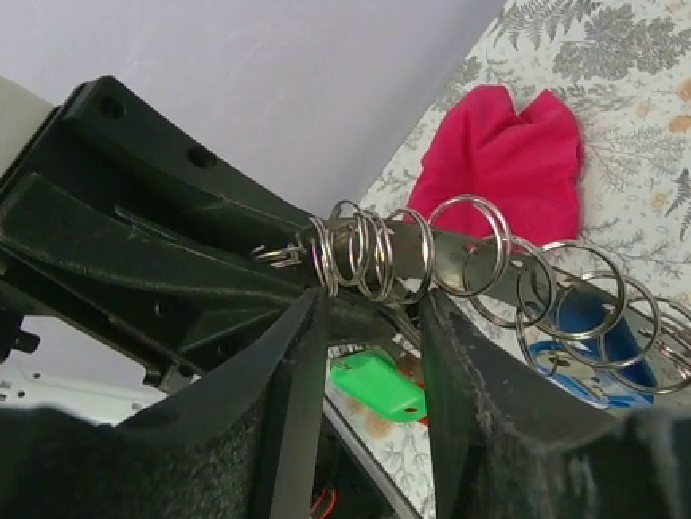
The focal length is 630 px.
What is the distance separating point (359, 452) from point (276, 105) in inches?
17.07

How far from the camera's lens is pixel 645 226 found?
0.52 m

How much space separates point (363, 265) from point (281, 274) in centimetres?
4.2

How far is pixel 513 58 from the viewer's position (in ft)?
2.43

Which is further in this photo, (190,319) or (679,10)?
(679,10)

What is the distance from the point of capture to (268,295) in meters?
0.20

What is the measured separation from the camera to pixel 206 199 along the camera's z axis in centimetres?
20.9

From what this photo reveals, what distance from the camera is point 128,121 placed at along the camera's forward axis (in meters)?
0.21

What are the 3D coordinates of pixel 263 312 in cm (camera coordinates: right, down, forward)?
(-2.7, 1.7, 20.6)

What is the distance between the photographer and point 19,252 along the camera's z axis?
0.19 m

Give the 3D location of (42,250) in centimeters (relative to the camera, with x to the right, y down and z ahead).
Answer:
(-8.8, -0.3, 18.5)

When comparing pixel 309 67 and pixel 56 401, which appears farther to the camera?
pixel 309 67

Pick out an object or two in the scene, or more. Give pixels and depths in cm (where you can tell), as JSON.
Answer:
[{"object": "blue tag", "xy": [586, 322], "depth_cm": 14.1}, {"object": "green tag", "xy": [381, 384], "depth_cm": 23.7}, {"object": "band", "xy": [500, 268]}]

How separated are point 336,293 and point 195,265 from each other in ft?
0.15

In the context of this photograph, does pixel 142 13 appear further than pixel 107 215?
Yes

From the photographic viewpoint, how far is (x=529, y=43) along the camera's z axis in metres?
0.73

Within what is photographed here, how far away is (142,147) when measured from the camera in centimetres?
20.5

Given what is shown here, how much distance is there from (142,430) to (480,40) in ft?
2.70
